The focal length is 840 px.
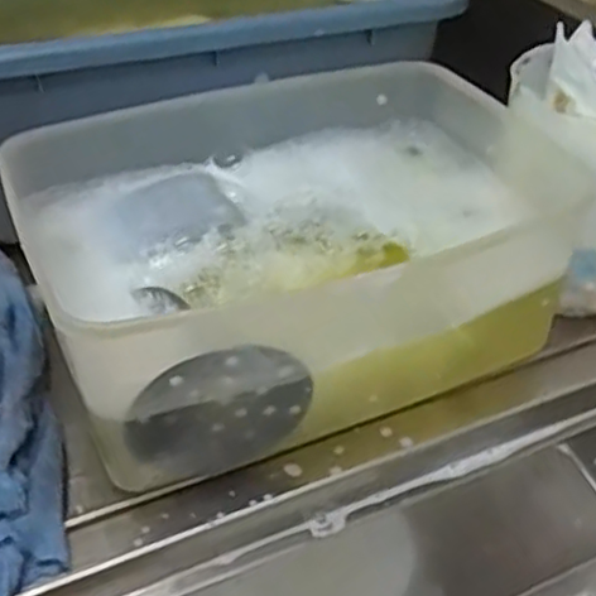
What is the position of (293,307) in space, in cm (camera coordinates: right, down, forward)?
(-0.2, 0.5, 47.2)

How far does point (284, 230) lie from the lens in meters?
0.629

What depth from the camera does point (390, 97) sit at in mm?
704

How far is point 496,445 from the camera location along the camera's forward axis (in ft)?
1.993

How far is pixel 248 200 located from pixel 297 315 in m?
0.200

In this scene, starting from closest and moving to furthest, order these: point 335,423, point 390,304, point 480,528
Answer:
point 390,304, point 335,423, point 480,528

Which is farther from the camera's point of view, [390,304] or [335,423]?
[335,423]

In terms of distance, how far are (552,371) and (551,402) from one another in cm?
2.5

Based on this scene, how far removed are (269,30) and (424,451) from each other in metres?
0.356

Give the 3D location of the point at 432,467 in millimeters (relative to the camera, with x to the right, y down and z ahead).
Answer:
(95, 119, 590)

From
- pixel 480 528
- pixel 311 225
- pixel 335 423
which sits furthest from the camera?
pixel 480 528

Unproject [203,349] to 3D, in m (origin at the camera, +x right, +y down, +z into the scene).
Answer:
(-0.052, 0.028, 0.472)

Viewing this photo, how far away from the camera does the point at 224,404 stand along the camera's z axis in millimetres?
507

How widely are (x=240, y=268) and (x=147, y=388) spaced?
0.472 ft

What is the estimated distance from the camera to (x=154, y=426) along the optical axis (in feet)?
1.649

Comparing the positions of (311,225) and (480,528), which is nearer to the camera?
(311,225)

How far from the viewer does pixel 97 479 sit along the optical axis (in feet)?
1.865

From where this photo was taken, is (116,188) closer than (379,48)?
Yes

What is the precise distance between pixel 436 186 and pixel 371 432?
0.691 ft

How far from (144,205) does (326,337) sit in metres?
0.208

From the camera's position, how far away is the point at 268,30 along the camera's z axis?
2.215 ft

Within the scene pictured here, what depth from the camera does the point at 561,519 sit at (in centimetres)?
72.1

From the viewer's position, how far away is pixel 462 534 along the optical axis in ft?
2.340
